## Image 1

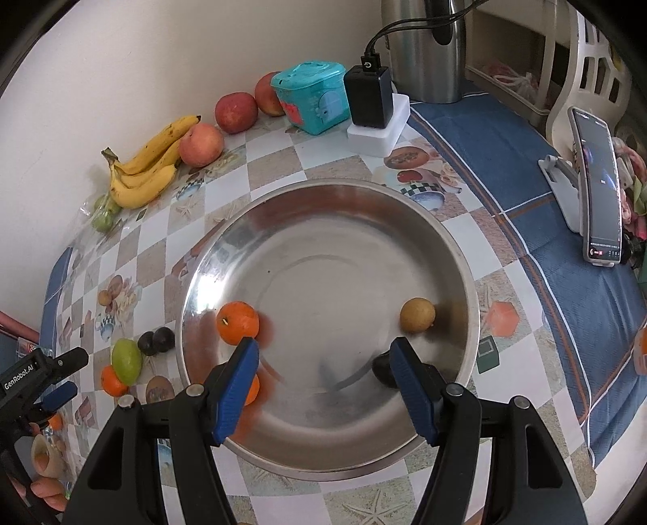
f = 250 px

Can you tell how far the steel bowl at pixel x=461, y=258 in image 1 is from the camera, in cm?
15.1
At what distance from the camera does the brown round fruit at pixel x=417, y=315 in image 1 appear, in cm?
15.5
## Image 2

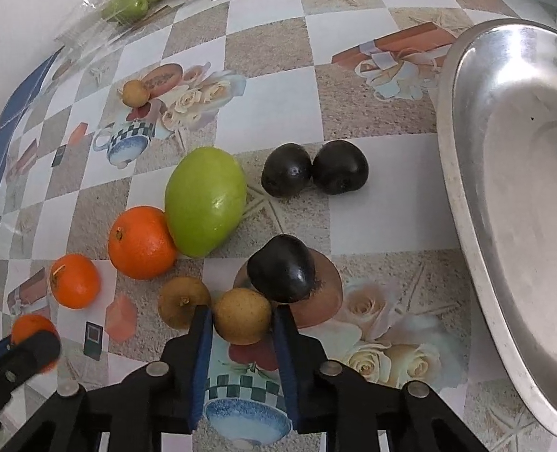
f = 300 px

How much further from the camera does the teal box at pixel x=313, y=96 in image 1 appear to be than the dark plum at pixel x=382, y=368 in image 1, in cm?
8.4
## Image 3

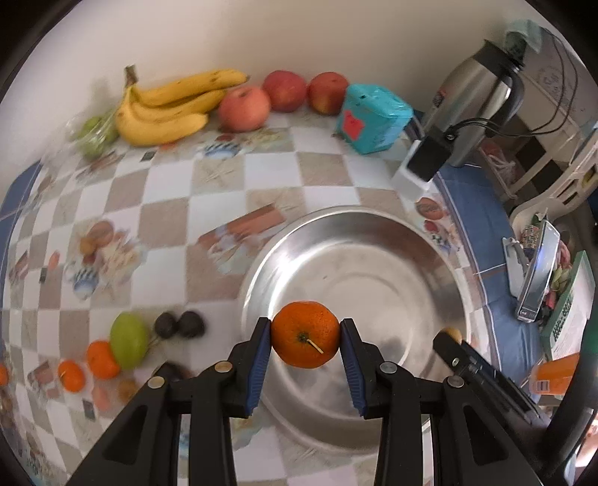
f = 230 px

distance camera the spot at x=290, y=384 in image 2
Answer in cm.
7.8
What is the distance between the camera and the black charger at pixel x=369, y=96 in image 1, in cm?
19.1
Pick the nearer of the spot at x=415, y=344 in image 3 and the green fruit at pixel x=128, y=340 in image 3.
green fruit at pixel x=128, y=340 in image 3
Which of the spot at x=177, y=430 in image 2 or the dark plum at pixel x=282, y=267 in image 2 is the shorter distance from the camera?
spot at x=177, y=430 in image 2
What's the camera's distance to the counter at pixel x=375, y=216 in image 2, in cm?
13.3
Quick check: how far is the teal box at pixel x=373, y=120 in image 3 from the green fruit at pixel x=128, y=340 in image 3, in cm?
35.7
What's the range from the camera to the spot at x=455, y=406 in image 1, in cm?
6.2
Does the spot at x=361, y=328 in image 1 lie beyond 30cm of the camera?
no
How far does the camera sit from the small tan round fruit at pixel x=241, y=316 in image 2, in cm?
11.6
